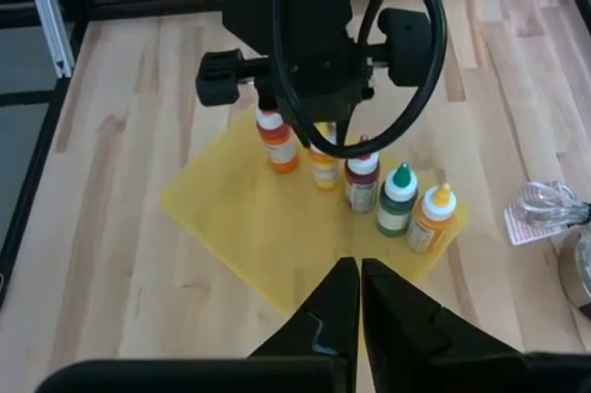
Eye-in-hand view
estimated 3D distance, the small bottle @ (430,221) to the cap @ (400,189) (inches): 1.5
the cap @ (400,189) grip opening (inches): 1.1
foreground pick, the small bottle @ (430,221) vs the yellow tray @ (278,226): small bottle
